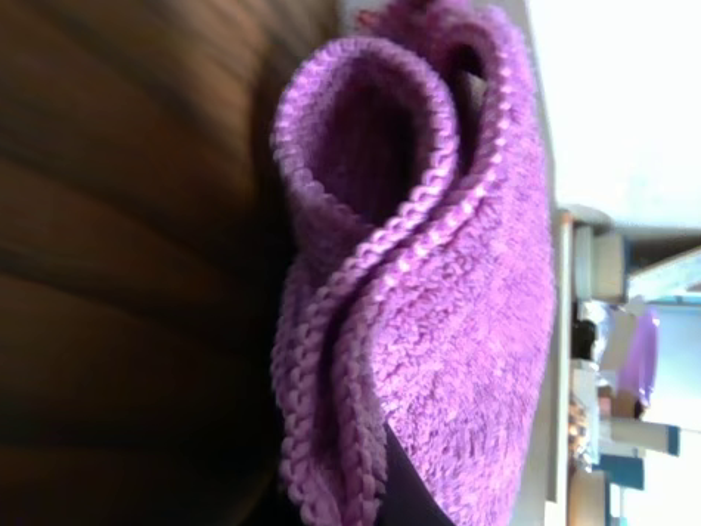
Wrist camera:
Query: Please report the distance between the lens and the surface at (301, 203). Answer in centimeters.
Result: 8.8
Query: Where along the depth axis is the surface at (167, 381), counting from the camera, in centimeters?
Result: 7.2
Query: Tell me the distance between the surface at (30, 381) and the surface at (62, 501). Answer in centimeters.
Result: 1.6
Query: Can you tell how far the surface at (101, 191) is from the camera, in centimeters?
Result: 6.1
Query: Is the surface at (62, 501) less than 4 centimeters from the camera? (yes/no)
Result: no
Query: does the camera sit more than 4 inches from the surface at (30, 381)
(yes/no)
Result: no
